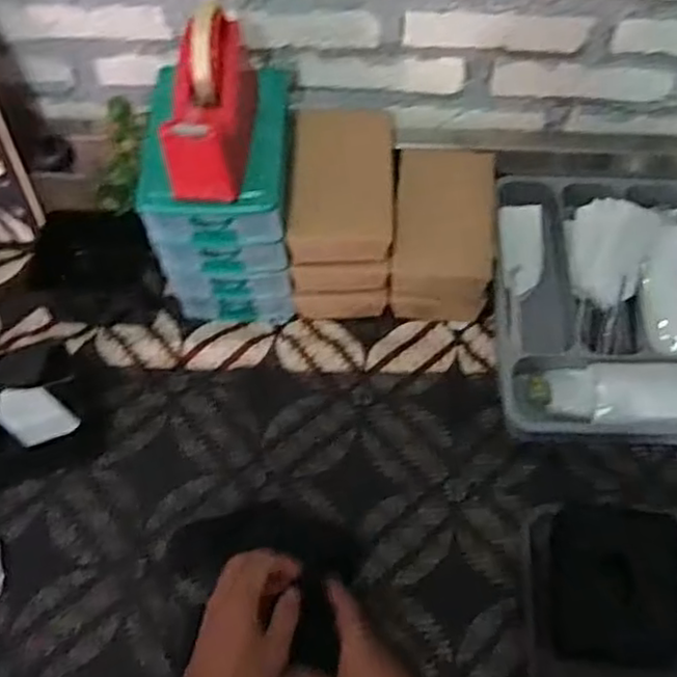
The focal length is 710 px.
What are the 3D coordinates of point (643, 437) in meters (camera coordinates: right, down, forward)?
(0.329, 0.107, 0.744)

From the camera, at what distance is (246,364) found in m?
0.834

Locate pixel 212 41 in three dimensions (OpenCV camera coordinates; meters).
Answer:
(-0.110, -0.263, 0.649)

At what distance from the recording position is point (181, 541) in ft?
2.391

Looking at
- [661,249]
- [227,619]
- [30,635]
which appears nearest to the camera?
[227,619]

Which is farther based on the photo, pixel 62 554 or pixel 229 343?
pixel 229 343

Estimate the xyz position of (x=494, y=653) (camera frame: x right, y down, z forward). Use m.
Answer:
(0.150, 0.301, 0.661)

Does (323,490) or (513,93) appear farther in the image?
(513,93)

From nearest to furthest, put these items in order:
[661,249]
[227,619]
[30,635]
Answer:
[227,619]
[30,635]
[661,249]

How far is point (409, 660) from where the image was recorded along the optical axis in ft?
2.168

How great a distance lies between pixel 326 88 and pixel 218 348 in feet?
1.098

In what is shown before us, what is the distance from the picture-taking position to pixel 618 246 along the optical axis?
79.3cm

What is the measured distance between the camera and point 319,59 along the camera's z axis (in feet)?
2.748

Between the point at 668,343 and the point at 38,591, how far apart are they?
71.7cm

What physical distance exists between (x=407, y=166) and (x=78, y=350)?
43.9 centimetres

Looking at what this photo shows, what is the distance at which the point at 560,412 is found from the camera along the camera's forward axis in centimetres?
76.0

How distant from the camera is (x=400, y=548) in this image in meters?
0.717

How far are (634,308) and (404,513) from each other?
0.353 meters

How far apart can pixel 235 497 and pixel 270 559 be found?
16.4 cm

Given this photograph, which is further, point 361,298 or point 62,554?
point 361,298

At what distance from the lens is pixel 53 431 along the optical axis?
78.7 centimetres

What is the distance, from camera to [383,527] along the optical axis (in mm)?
728

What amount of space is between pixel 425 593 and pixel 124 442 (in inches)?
14.14
